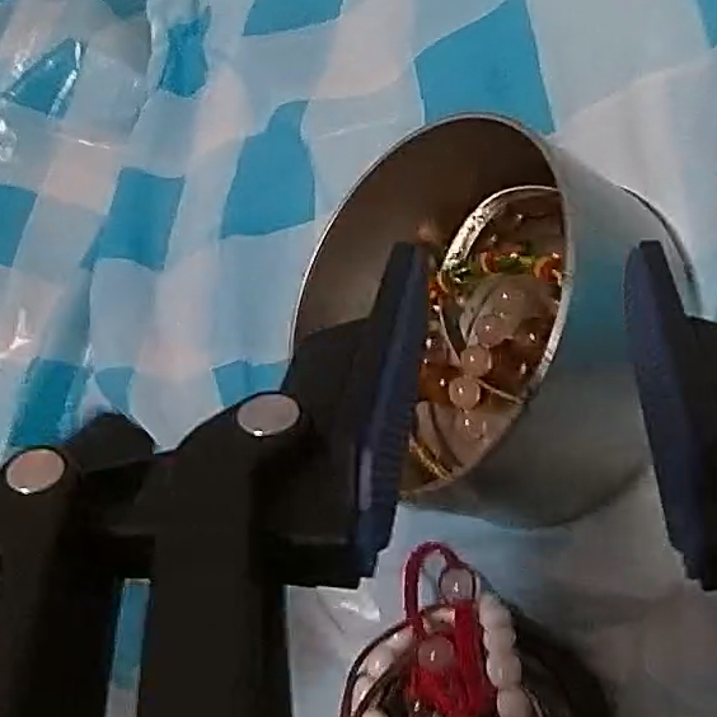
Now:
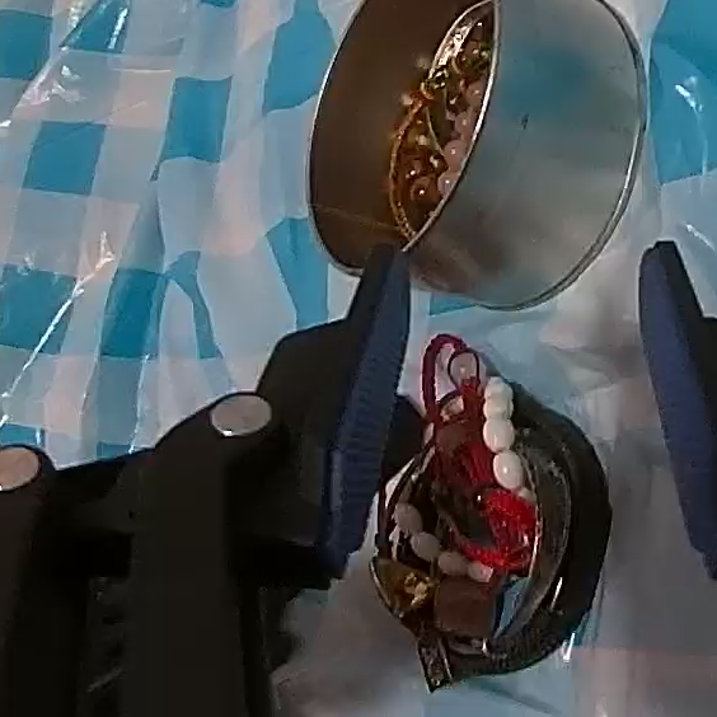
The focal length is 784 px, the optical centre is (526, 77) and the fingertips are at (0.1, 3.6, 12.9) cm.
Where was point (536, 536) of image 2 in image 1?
out of view
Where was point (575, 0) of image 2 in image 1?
[628, 208]
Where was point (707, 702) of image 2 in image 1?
out of view
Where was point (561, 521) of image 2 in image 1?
out of view
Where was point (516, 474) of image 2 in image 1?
[522, 712]
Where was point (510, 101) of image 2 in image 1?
[573, 349]
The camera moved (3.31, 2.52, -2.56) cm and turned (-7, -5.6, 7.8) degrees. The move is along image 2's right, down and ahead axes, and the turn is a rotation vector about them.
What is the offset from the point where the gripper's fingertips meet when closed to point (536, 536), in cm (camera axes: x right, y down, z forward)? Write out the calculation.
Match in image 1: out of view, so can't triangulate
Depth ≈ 16.5 cm
Right of the camera ≈ 0.2 cm
Down from the camera ≈ 11.0 cm
From the fingertips = (right, down, depth) − fingertips = (0.2, 11.0, 16.5) − (0.1, 3.6, 12.9) = (0.1, 7.4, 3.6) cm
Between the fingers? no
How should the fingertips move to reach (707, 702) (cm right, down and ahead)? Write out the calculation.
Match in image 1: out of view, so can't triangulate
Depth ≈ 11.6 cm
Right of the camera ≈ 3.6 cm
Down from the camera ≈ 12.4 cm
From the fingertips = (right, down, depth) − fingertips = (3.6, 12.4, 11.6) − (0.1, 3.6, 12.9) = (3.5, 8.8, -1.3) cm
Between the fingers? no
